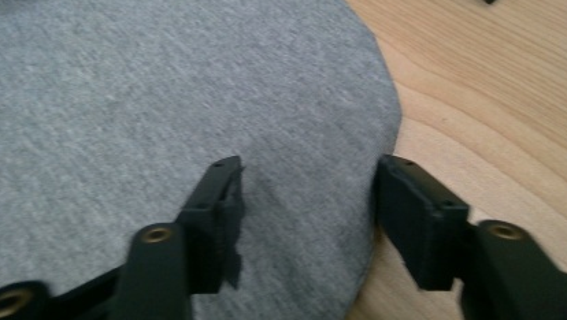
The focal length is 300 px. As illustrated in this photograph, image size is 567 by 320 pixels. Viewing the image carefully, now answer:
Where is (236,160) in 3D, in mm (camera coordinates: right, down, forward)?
(-15, 0, 92)

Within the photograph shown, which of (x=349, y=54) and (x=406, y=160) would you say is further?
(x=349, y=54)

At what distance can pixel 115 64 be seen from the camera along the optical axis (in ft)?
0.399

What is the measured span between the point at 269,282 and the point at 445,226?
48 mm

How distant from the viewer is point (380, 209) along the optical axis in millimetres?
91

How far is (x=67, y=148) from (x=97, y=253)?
1.58 inches

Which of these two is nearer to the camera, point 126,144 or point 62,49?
point 126,144

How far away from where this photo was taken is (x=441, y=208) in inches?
2.53

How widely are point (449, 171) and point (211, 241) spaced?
0.093 m

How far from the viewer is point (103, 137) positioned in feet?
0.347

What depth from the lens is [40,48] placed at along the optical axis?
12.7 centimetres

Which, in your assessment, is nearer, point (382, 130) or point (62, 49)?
point (382, 130)

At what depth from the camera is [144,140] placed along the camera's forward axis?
104 millimetres

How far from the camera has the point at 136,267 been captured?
0.183ft

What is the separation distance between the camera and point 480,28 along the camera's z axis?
0.137 m

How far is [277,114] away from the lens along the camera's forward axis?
103 millimetres

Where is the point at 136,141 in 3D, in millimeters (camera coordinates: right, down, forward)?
(-52, -6, 104)

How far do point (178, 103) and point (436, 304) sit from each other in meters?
0.114

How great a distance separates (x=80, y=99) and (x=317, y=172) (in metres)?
0.096

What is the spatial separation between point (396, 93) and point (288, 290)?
0.253 ft

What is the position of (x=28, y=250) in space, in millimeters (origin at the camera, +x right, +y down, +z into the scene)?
(-78, 28, 91)
